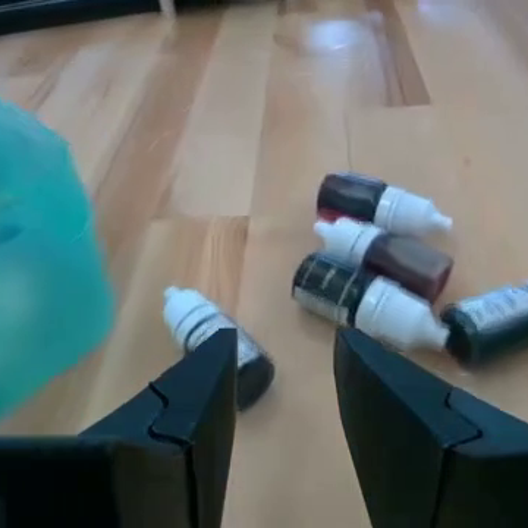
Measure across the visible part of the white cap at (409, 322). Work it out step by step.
Physical size: about 2.6 cm
Edge pixels: (362, 299), (445, 340)
Apparent size = sqrt((445 - 362)^2 + (340 - 299)^2) = 93 px
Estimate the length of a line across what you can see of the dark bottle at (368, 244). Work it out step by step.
Physical size: about 4.9 cm
Edge pixels: (318, 221), (446, 280)
Apparent size = sqrt((446 - 318)^2 + (280 - 221)^2) = 141 px
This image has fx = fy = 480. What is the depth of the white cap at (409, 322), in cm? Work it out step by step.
Depth = focal length * physical size / apparent size = 480 * 2.6 / 93 = 13.4 cm
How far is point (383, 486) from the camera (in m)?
0.078
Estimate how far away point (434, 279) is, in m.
0.145
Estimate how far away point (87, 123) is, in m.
0.292
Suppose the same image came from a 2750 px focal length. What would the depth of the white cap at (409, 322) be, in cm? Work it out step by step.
Depth = focal length * physical size / apparent size = 2750 * 2.6 / 93 = 76.9 cm
